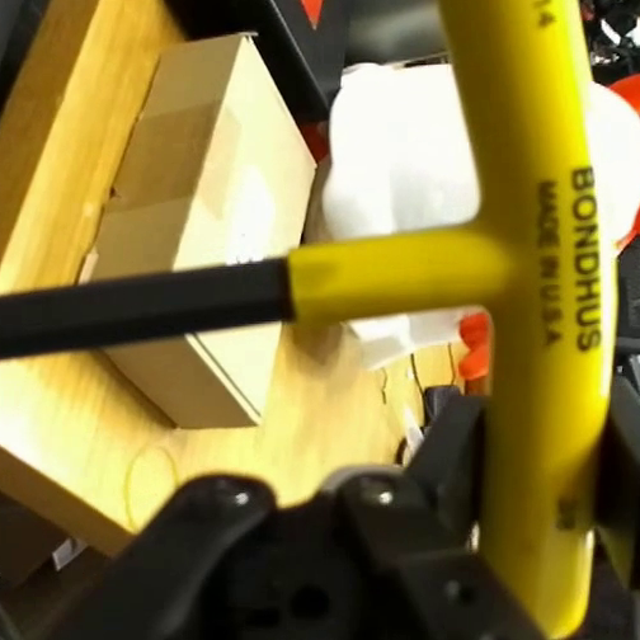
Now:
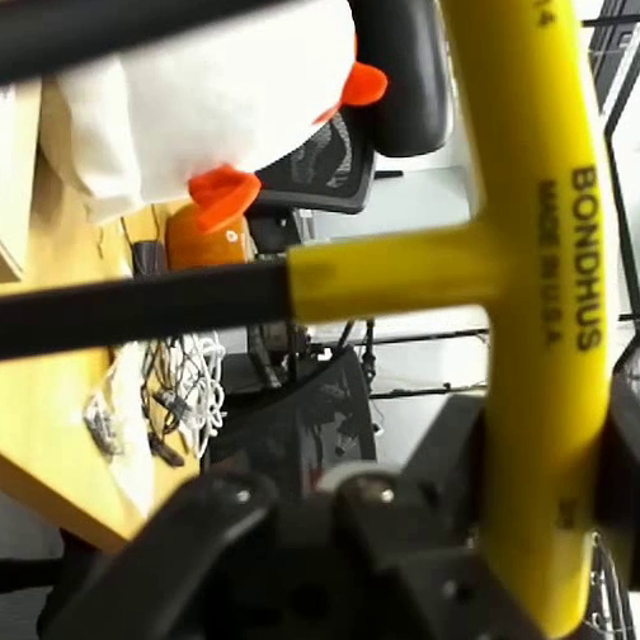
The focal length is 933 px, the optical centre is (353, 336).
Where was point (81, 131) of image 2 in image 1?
hidden
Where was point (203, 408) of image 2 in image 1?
hidden
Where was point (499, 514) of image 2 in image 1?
on the gripper
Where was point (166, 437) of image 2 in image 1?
hidden
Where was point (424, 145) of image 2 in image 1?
out of view
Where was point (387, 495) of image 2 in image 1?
on the gripper
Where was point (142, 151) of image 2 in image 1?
hidden
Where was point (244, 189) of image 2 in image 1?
hidden
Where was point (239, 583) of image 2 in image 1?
on the gripper
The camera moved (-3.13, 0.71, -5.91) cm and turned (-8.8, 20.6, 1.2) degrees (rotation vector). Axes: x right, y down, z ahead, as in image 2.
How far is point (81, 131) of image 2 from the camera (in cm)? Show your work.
Same point in image 1: hidden, so can't triangulate
Depth ≈ 54.3 cm
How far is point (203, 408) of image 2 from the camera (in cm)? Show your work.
Same point in image 1: hidden, so can't triangulate
Depth ≈ 102.7 cm
